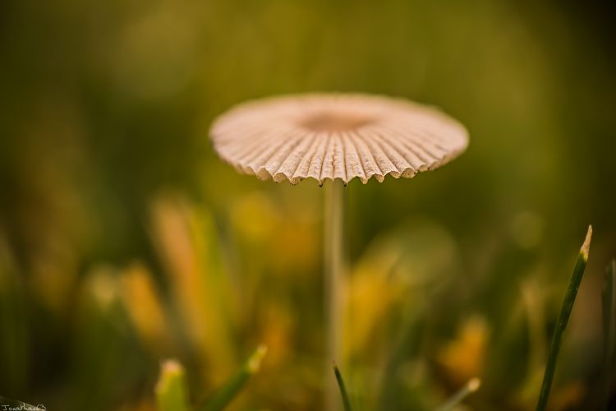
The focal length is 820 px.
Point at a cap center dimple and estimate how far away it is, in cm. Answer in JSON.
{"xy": [335, 122], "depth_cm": 7.3}
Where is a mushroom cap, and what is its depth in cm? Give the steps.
Pixel: (336, 138)
Opposite edges: (213, 138), (466, 138)
Size in the image = 466 - 213 = 253 px
Physical size ≈ 2.1 cm
Depth = focal length · physical size / size in the image = 820 · 2.1 / 253 = 6.8 cm
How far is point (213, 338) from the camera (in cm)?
8.7
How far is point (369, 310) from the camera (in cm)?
9.0
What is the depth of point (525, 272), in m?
0.088
